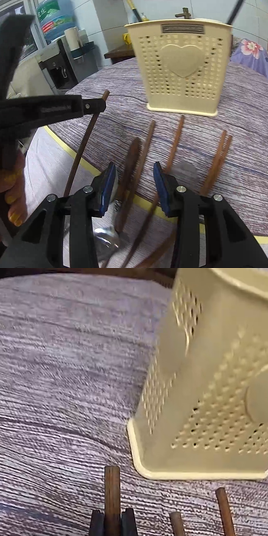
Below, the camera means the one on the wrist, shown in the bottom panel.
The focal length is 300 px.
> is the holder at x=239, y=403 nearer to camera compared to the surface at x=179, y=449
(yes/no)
Yes.
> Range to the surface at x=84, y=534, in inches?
6.7
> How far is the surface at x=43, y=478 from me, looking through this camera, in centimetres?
19.4
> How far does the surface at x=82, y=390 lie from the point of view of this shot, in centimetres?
27.2
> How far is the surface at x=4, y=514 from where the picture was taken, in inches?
6.6
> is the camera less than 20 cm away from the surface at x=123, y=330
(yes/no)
No.
